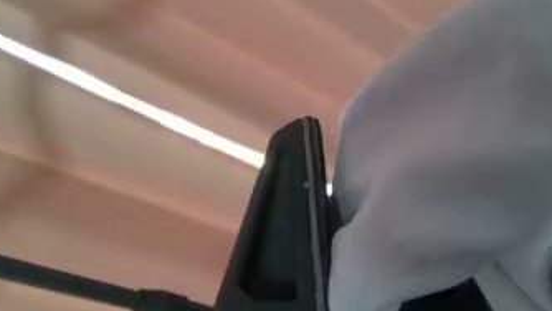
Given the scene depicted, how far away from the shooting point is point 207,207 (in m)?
0.707

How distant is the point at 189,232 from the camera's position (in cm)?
70.9

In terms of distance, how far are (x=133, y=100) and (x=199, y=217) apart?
192 mm

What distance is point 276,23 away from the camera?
64.3 cm

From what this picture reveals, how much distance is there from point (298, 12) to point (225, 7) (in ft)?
0.319

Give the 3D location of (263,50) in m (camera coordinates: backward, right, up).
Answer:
(-0.648, -0.015, 0.127)

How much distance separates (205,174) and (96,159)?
0.137 meters

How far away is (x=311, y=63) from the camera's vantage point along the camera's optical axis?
2.274 feet

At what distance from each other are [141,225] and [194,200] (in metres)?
0.073

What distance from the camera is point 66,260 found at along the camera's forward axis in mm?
637

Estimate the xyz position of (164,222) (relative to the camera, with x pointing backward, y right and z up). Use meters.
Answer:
(-0.684, -0.142, -0.085)

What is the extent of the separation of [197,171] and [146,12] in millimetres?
205

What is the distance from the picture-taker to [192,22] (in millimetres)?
592

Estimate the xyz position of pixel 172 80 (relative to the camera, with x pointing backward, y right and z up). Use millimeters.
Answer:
(-607, -117, 85)

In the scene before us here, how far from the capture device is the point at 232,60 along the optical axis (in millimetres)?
634

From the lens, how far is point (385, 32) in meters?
0.732

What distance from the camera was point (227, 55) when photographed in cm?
62.8

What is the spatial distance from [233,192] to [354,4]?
29.1cm
